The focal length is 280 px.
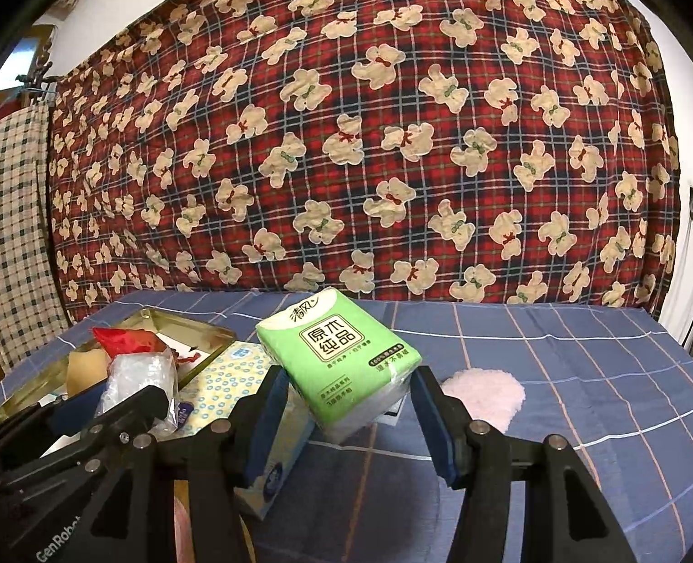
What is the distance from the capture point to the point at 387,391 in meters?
0.103

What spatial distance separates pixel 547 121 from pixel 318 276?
0.462m

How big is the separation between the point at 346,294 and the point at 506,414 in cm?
33.3

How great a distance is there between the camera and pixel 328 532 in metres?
0.115

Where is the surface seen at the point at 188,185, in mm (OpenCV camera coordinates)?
(-277, -172, 416)

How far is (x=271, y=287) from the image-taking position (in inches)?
18.95

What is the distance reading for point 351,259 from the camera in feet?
1.423

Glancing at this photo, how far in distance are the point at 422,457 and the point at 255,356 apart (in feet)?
0.493

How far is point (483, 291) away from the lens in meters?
0.416

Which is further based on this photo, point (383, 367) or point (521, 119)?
point (521, 119)

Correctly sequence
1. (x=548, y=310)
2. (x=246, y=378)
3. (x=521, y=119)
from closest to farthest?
(x=246, y=378) → (x=521, y=119) → (x=548, y=310)

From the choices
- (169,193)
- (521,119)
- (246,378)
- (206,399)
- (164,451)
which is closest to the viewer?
(164,451)

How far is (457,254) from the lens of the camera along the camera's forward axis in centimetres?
40.4

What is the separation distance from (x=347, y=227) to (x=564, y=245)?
1.174ft

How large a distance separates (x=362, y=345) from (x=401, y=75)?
14.79 inches

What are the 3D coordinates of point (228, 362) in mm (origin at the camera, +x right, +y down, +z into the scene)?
(-94, 64, 203)

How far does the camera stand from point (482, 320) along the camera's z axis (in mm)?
360

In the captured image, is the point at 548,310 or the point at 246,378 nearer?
the point at 246,378

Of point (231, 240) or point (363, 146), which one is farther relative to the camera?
point (231, 240)

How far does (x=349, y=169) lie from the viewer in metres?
0.376

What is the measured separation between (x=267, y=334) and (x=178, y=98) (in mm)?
522

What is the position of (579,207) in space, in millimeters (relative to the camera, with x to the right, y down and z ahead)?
(372, -127, 322)

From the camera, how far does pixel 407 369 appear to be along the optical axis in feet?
0.350
